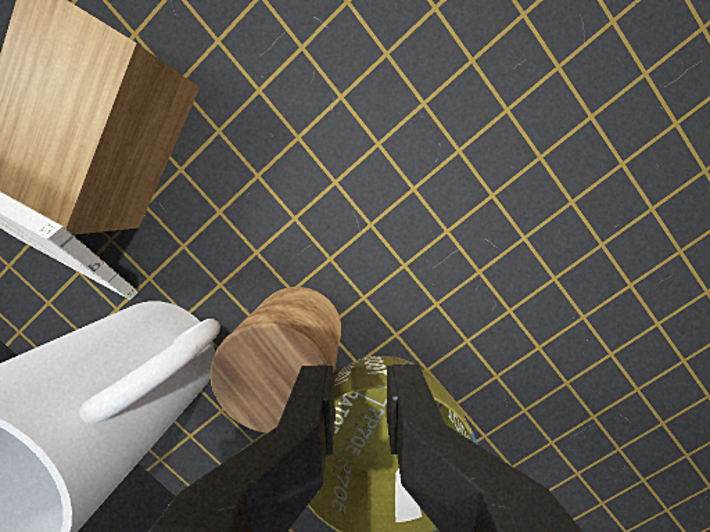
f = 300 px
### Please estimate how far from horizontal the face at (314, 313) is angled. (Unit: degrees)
90 degrees.

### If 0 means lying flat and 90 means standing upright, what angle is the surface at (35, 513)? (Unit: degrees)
90 degrees.

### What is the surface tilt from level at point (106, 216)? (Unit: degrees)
90 degrees.

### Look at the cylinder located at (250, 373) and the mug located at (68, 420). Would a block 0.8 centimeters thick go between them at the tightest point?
No.

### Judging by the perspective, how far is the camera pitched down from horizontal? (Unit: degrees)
78 degrees.

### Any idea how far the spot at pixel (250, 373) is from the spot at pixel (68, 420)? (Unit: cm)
6.2 centimeters.

